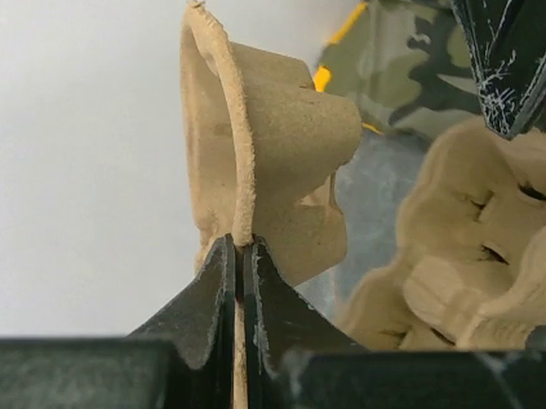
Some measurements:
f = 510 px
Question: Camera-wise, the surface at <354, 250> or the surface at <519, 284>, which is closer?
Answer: surface at <519, 284>

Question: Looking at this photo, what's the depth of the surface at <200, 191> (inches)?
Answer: 7.8

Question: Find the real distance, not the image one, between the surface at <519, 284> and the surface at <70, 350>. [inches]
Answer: 10.9

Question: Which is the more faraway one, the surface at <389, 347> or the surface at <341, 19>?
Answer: surface at <341, 19>

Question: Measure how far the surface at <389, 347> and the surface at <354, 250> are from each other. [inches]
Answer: 6.0

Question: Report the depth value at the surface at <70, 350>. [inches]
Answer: 1.3

